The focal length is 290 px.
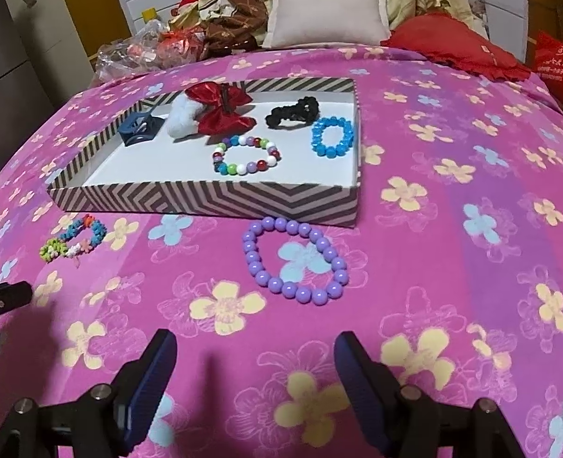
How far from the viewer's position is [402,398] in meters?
0.068

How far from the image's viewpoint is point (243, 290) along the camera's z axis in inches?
6.86

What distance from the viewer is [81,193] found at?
23.3 cm

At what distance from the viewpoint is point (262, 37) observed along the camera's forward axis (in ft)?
2.645

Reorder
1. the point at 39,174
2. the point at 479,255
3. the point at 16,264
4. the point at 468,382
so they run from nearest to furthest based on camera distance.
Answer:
the point at 468,382
the point at 479,255
the point at 16,264
the point at 39,174

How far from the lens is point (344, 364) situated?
0.330 feet

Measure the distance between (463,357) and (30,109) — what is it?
174.5 cm

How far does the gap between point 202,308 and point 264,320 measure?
41mm

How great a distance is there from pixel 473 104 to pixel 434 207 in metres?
0.300

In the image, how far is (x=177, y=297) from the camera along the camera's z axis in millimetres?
175

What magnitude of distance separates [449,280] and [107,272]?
253mm

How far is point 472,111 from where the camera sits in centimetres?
32.9

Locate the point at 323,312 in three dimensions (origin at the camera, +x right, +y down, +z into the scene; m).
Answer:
(0.025, 0.047, 0.158)

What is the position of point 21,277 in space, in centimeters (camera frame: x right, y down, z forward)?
(-28.3, 4.4, 21.0)

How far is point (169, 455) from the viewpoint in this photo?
10.5cm

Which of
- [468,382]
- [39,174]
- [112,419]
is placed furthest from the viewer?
[39,174]

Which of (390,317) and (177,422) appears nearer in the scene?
(177,422)

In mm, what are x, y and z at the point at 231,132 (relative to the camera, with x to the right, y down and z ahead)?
(-56, -114, 317)

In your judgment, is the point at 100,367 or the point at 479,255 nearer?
the point at 100,367

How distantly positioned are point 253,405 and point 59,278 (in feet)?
0.690

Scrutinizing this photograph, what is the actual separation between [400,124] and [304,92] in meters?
0.129

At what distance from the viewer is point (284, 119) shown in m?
0.295

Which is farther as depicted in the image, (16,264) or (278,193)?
(16,264)
